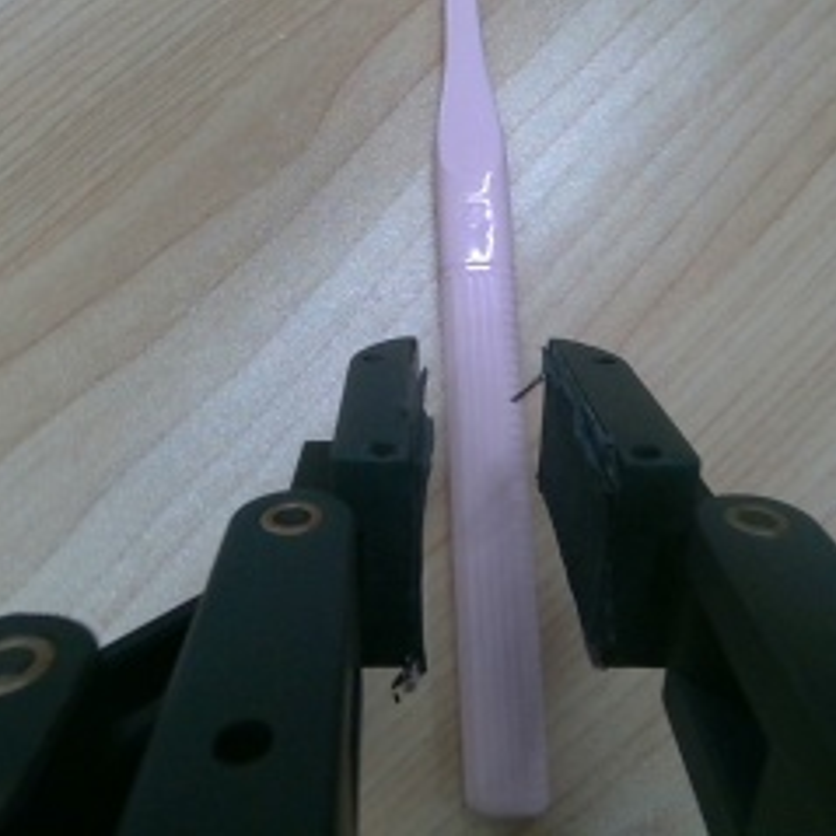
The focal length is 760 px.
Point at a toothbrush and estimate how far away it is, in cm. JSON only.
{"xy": [501, 722], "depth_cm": 12.1}
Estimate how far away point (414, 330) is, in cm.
13.3
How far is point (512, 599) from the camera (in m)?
0.124
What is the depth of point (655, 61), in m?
0.143
